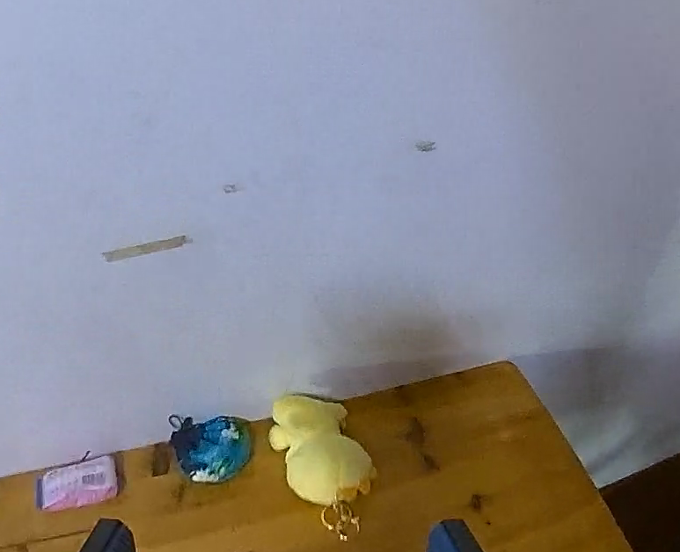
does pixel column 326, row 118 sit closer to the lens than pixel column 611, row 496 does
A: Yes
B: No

A

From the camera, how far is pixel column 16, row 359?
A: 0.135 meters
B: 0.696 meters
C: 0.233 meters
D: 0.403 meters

D

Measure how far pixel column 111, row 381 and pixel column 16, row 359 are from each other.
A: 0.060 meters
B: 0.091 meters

B

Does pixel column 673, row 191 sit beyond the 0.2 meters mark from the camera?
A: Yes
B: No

A

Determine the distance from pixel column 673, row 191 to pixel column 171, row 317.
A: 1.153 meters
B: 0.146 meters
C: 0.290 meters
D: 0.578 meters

D

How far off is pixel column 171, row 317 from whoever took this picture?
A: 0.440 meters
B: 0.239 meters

A

